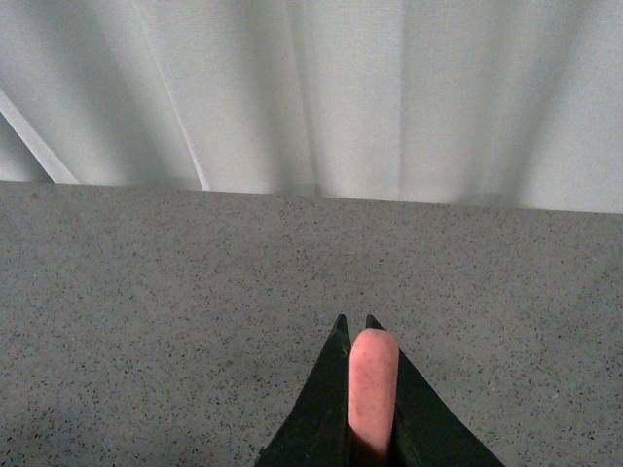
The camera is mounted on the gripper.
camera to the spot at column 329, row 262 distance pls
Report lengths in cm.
34.4

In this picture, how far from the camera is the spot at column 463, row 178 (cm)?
37.9

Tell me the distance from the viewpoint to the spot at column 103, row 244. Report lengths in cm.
39.2

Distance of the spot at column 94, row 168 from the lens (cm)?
45.2

